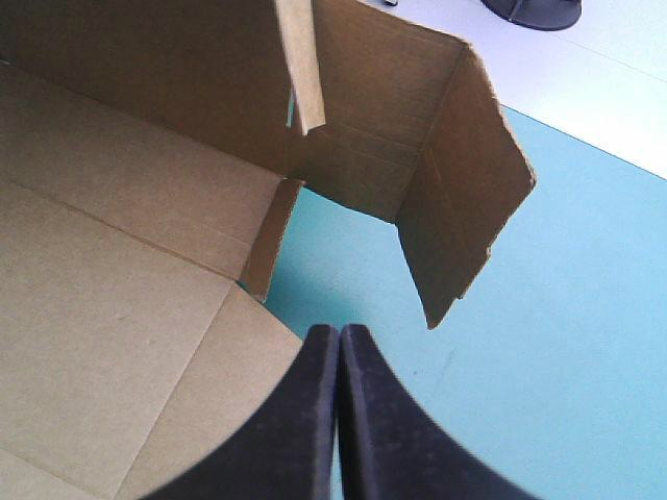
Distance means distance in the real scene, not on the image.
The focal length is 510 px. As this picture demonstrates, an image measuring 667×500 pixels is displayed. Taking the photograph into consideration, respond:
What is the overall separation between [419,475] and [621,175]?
658 millimetres

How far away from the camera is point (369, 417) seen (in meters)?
0.080

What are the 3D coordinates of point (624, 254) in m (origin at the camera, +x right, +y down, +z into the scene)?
(0.313, 0.031, 0.557)

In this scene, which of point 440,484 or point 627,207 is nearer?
point 440,484

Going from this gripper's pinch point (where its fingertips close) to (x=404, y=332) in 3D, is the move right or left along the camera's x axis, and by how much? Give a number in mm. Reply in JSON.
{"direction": "right", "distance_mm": 65}

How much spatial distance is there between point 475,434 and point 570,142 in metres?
0.389

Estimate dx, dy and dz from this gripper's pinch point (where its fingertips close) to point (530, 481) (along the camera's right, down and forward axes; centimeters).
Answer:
(15.8, 17.4, 29.6)

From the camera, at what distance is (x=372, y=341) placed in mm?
107

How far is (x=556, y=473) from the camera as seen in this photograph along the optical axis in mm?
425

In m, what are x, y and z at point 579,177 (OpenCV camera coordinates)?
(0.291, -0.057, 0.610)

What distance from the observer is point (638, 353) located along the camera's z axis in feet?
1.621

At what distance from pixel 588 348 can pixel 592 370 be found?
0.82 inches

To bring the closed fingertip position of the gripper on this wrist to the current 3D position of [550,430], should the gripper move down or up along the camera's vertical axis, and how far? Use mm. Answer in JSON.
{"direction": "down", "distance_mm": 143}

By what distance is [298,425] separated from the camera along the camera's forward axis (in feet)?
0.254

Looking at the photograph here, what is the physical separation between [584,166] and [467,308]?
0.263 m

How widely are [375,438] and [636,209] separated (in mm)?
626

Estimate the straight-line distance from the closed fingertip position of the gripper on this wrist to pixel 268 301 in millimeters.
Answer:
352

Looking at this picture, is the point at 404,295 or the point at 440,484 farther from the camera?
the point at 404,295

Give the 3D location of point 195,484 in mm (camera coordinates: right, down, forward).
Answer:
(-16, 30, 61)

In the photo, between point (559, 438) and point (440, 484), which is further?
point (559, 438)

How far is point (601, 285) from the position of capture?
0.531 meters

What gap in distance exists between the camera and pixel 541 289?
51.8 centimetres

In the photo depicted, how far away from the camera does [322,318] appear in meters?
0.467

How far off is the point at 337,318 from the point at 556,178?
32.1 centimetres

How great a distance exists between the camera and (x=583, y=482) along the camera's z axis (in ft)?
1.391
